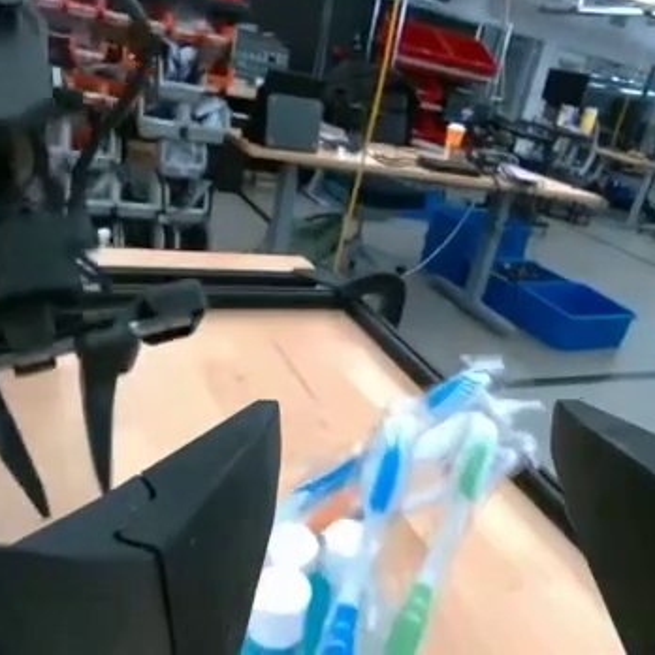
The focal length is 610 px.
**Question:** Between saying the blue-bristled toothbrush near (477, 467) is on the photo's right and saying it is on the photo's left, which is accurate, the first or the second? Return JSON.
**Answer:** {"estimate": "the first"}

**Question:** To push the blue-bristled toothbrush near (477, 467) away from the teal white-capped tube near (285, 591), which side of the blue-bristled toothbrush near (477, 467) does my hand go on, left or right, from the camera's view? Return JSON.
**Answer:** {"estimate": "left"}

**Question:** Sorting by position in the frame with the lowest in the image listed first, which of the teal white-capped tube near (285, 591) or the blue-bristled toothbrush near (477, 467) comes first? Return JSON.
**Answer:** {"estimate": "the teal white-capped tube"}

**Question:** Sweeping upward from the bottom border of the picture, would the teal white-capped tube near (285, 591) be reached before the blue-bristled toothbrush near (477, 467)? Return JSON.
**Answer:** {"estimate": "yes"}

